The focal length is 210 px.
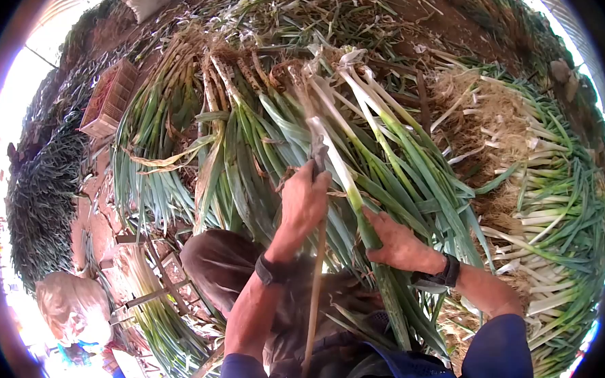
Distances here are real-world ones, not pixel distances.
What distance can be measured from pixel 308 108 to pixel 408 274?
20.01 inches

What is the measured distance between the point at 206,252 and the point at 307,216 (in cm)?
24.8

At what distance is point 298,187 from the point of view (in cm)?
33.3

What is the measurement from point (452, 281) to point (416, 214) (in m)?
0.225

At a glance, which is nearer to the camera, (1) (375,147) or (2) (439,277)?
(2) (439,277)

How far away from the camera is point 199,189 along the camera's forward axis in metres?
0.627

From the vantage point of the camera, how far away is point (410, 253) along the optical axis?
1.002 ft

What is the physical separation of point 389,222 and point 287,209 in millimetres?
196

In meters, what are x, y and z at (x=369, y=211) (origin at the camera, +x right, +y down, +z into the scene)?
(0.135, 0.045, 0.408)

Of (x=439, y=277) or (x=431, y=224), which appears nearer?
(x=439, y=277)

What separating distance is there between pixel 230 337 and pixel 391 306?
289 millimetres

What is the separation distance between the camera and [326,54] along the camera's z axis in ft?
2.199

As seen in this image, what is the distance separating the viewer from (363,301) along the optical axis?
47.3 cm

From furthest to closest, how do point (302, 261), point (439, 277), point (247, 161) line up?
point (247, 161), point (302, 261), point (439, 277)

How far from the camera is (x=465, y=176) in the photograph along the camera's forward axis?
0.779 meters

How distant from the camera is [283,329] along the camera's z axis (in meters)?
0.403

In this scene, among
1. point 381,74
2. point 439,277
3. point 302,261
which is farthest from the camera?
point 381,74

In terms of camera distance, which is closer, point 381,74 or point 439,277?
point 439,277

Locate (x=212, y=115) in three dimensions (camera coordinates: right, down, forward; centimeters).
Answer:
(-28.7, -23.5, 59.8)

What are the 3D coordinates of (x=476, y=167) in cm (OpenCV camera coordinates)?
(79.8, -10.4, 71.1)

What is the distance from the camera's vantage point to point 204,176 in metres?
0.611

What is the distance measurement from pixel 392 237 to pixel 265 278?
222 mm

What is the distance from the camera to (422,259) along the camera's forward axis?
28.9cm
